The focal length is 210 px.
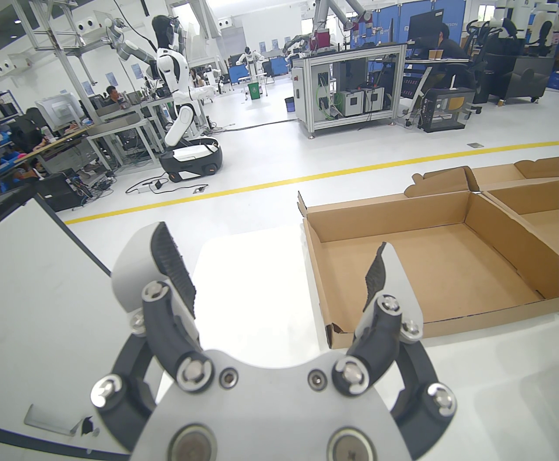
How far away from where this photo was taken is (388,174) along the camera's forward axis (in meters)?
1.87

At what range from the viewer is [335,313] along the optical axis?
0.27m

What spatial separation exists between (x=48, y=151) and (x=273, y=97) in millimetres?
4495

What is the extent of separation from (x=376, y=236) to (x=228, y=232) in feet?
4.40

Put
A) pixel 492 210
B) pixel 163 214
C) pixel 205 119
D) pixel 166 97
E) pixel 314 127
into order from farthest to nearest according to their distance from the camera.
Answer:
1. pixel 205 119
2. pixel 314 127
3. pixel 166 97
4. pixel 163 214
5. pixel 492 210

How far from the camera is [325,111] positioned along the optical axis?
2817 mm

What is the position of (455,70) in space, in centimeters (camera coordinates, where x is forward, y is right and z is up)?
(220.5, 213.2, 190.6)

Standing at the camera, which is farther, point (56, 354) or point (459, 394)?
point (56, 354)

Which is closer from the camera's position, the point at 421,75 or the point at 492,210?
the point at 492,210

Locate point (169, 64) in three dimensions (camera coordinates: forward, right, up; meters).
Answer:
(1.855, -0.969, 1.582)

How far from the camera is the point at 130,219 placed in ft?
6.81

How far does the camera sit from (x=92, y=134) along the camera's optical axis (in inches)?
115.74

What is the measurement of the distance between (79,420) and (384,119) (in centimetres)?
384.0

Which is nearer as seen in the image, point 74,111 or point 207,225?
point 207,225

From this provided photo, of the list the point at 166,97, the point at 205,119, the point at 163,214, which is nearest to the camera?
the point at 163,214

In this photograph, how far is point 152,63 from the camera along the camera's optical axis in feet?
6.31

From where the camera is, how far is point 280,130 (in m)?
3.35

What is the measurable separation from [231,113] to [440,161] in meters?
4.23

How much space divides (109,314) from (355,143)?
2740 millimetres

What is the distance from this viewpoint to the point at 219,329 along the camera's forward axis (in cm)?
32.6

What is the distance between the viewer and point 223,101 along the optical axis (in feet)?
18.48

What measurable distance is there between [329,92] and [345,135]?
0.59m

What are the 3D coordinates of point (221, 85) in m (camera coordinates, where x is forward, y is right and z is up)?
(6.148, -1.548, 4.481)
